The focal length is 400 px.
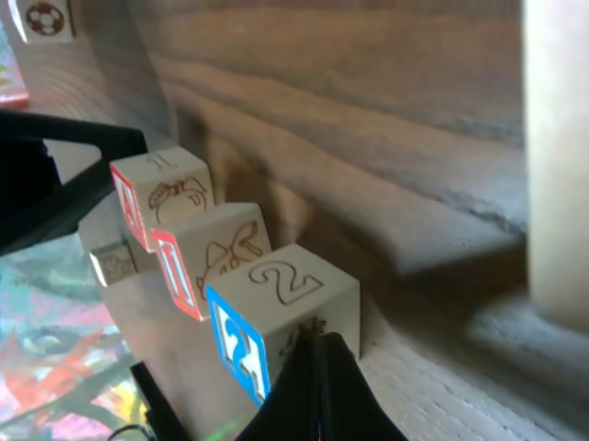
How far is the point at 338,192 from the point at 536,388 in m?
0.06

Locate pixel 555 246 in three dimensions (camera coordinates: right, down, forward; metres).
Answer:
(0.039, 0.004, 0.058)

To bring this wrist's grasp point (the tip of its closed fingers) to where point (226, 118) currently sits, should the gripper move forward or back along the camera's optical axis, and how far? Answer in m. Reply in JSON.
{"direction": "forward", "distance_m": 0.035}

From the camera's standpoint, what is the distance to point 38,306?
108.1cm

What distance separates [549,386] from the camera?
6.6cm

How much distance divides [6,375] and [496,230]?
4.481 feet

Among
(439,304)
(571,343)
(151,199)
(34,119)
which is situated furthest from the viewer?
(34,119)

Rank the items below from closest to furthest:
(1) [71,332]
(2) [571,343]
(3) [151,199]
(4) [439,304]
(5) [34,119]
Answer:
(2) [571,343], (4) [439,304], (3) [151,199], (5) [34,119], (1) [71,332]

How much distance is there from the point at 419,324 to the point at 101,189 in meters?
0.15

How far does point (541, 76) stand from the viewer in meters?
0.05

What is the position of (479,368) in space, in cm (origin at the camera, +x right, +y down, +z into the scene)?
(3.7, 3.0, 7.8)

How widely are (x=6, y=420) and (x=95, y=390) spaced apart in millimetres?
218

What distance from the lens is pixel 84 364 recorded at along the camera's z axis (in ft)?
3.95

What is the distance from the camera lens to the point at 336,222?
0.10 meters

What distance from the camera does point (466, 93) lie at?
2.40 inches

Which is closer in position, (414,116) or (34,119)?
(414,116)

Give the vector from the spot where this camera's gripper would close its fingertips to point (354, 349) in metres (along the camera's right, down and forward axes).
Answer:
(0.012, 0.001, 0.012)

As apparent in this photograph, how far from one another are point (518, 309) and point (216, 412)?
0.938ft

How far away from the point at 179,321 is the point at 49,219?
14.6cm

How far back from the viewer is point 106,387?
4.160 feet

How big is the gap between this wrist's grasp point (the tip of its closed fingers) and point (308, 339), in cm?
0.9

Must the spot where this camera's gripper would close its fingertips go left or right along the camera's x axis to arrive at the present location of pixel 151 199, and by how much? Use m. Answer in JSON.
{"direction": "left", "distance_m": 0.055}

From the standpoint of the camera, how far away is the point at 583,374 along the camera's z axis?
6.0 centimetres

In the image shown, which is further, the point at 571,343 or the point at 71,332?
the point at 71,332

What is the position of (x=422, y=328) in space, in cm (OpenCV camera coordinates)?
(2.9, 2.4, 8.7)

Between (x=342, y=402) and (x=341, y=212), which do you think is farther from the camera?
(x=341, y=212)

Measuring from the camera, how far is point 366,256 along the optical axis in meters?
0.10
